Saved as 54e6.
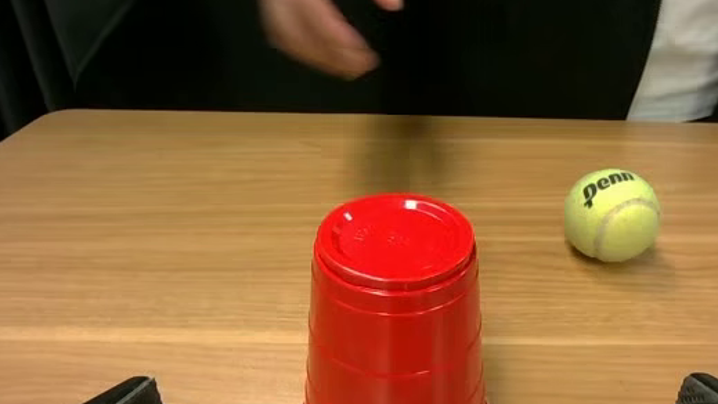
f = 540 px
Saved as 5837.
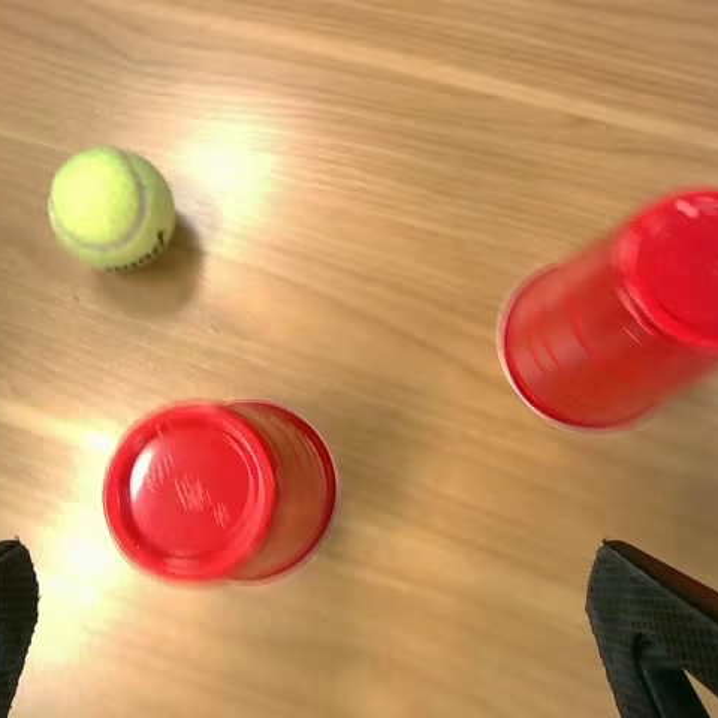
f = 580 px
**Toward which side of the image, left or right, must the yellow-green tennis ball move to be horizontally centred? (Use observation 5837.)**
Right

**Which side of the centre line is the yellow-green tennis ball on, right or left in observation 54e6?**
Right

